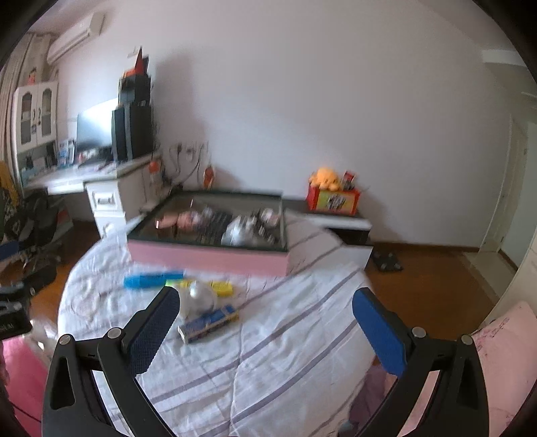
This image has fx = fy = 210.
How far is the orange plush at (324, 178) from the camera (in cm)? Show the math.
Actual size ~ 18.4 cm
Endpoints: (310, 176), (339, 180)
Size in pixels = sqrt((339 - 310)**2 + (180 - 176)**2) = 29 px
Depth = focal length * actual size / size in pixels = 210 * 18.4 / 29 = 133.2 cm
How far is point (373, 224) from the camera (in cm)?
156.5
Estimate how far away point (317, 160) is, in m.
1.338
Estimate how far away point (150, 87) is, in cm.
100.0
